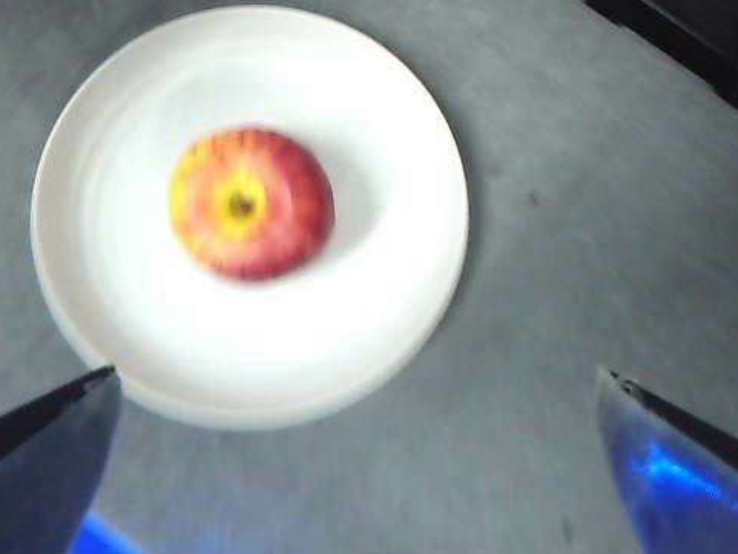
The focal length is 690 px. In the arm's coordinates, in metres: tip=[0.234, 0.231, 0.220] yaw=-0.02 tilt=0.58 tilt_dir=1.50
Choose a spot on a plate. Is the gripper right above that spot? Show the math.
Plate: at (210, 350)
Spot straight below the gripper: (355, 394)
Error right in the picture: about -0.068 m
Error up in the picture: about 0.020 m
Picture right, in the arm's axes = (cos(yaw), sin(yaw)) = (cos(-0.02), sin(-0.02)) = (1.000, -0.020)
Picture up, in the arm's axes = (-sin(yaw), cos(yaw)) = (0.020, 1.000)
Move = error right * picture right + error up * picture up = -0.068 * (1.000, -0.020) + 0.020 * (0.020, 1.000) = (-0.068, 0.021) m
Target = tip + move = (0.234, 0.231) + (-0.068, 0.021) = (0.166, 0.252) m
Distance to move = sqrt((-0.068)^2 + 0.021^2) = 0.071 m
Lined up (within 0.02 m)? 0.071 >= 0.02, so no
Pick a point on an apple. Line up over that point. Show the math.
Apple: at (250, 201)
Spot straight below the gripper: (355, 394)
Error right in the picture: about -0.046 m
Error up in the picture: about 0.076 m
Picture right, in the arm's axes = (cos(yaw), sin(yaw)) = (cos(-0.02), sin(-0.02)) = (1.000, -0.020)
Picture up, in the arm's axes = (-sin(yaw), cos(yaw)) = (0.020, 1.000)
Move = error right * picture right + error up * picture up = -0.046 * (1.000, -0.020) + 0.076 * (0.020, 1.000) = (-0.044, 0.077) m
Target = tip + move = (0.234, 0.231) + (-0.044, 0.077) = (0.190, 0.308) m
Distance to move = sqrt((-0.044)^2 + 0.077^2) = 0.089 m
Lined up already (within 0.02 m)? 0.089 >= 0.02, so no
